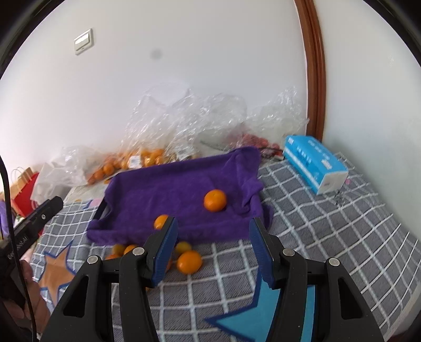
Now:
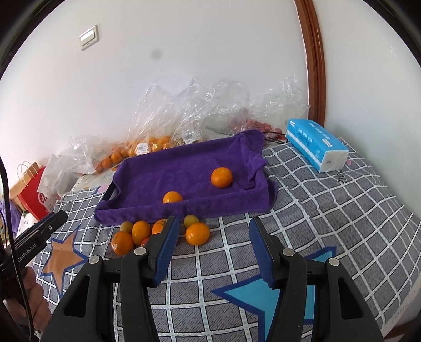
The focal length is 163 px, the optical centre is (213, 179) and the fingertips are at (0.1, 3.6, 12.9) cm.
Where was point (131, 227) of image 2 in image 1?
[123, 251]
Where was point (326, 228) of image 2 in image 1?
[321, 256]
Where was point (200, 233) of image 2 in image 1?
[191, 263]
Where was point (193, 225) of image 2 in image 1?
[184, 253]
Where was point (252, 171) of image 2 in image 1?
[248, 195]
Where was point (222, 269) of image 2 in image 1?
[215, 298]
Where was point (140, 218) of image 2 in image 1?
[131, 241]
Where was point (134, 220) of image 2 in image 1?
[126, 244]
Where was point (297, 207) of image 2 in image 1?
[292, 236]
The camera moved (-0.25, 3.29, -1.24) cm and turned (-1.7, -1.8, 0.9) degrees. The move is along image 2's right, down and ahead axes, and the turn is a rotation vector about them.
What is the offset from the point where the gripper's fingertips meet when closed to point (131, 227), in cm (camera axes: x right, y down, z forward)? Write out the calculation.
Same point in image 1: (123, 251)
Lens distortion: too large to triangulate
Estimated depth ≈ 24.1 cm
Right of the camera ≈ -13.9 cm
Down from the camera ≈ 8.2 cm
Offset = (right, down, depth) - fingertips = (-13.9, 8.2, 24.1) - (0.1, 3.6, 12.9) = (-14.0, 4.6, 11.2) cm
If I closed now, would that point be between the fingertips? no
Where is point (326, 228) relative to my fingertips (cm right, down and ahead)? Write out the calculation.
Same point in image 1: (321, 256)
Lens distortion: too large to triangulate
Estimated depth ≈ 18.9 cm
Right of the camera ≈ 16.7 cm
Down from the camera ≈ 7.2 cm
Offset = (right, down, depth) - fingertips = (16.7, 7.2, 18.9) - (0.1, 3.6, 12.9) = (16.6, 3.6, 6.0) cm
If I closed now, would that point be between the fingertips? no
